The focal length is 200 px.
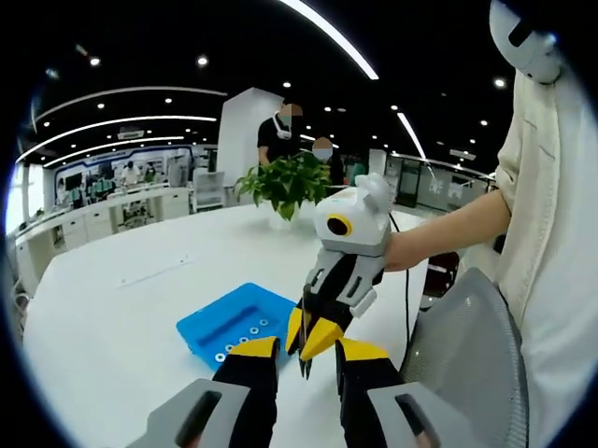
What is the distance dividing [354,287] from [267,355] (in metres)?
0.13

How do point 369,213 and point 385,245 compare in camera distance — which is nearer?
point 369,213

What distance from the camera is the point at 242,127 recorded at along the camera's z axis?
2.64 metres

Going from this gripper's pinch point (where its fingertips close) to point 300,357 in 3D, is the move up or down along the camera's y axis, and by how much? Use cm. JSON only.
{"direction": "down", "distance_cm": 4.8}

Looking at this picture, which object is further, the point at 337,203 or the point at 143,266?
the point at 143,266

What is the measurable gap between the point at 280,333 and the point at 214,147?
17.693ft

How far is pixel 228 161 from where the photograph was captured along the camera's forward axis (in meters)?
2.99

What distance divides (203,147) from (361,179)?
5360 mm

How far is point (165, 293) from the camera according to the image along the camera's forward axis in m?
0.35

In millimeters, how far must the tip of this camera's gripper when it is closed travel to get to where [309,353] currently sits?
63

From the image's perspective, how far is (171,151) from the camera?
365.0cm

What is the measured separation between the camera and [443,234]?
230 millimetres

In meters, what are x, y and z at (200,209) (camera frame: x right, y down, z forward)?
(-1.531, -0.476, 2.420)

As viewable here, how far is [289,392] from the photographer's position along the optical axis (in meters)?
0.20

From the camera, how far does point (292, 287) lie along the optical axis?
1.465 ft

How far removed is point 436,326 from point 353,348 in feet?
1.00

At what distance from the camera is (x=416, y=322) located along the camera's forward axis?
0.35m

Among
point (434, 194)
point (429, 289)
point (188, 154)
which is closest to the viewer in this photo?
point (429, 289)

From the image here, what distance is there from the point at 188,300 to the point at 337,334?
0.34 m

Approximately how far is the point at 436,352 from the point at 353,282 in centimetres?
21.8

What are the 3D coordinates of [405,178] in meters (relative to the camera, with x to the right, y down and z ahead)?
(2.738, -1.878, 5.020)

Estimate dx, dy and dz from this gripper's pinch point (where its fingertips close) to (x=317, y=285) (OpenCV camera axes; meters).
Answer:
(0.004, -0.013, 0.096)

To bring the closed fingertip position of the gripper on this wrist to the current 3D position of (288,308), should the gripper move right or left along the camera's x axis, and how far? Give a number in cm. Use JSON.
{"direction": "left", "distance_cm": 4.0}

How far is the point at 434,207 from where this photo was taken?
181.18 inches

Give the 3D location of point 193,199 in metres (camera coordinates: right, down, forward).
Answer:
(-1.599, -0.611, 2.325)

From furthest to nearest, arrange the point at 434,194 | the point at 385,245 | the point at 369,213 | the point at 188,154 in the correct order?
the point at 434,194 → the point at 188,154 → the point at 385,245 → the point at 369,213

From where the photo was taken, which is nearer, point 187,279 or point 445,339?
point 445,339
